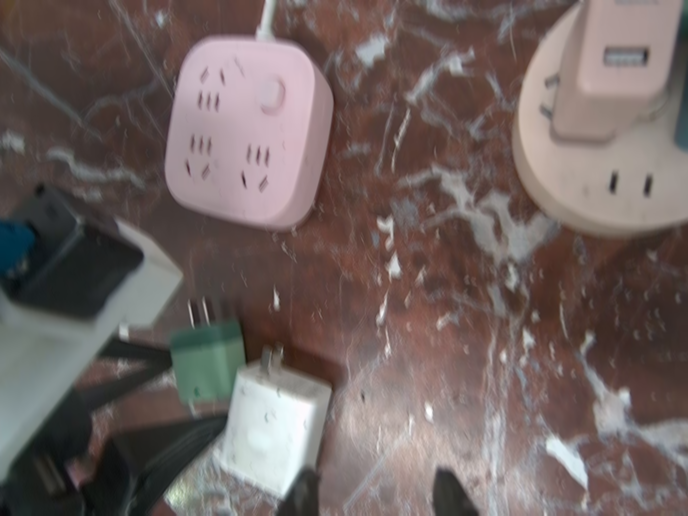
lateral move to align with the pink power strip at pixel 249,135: 6.9 centimeters to the left
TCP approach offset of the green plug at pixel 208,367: 11.3 centimeters
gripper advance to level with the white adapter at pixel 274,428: 8.2 centimeters
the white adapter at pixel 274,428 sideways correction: 5.3 centimeters to the left
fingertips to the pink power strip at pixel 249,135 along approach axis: 15.7 centimeters
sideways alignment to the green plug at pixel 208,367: 10.0 centimeters to the left
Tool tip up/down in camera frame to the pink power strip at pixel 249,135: up
